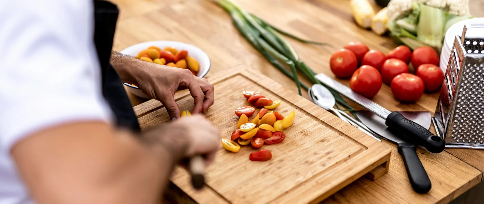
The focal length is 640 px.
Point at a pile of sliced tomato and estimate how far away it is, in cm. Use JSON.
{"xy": [258, 126], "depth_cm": 106.3}
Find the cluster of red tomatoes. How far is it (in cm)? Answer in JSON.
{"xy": [388, 69], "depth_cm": 124.7}
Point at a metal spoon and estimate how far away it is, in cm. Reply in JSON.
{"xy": [329, 104], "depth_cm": 117.6}
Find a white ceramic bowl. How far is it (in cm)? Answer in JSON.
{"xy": [162, 45], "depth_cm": 129.8}
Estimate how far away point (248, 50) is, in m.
1.412
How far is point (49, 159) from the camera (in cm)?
67.1
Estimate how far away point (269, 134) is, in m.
1.043
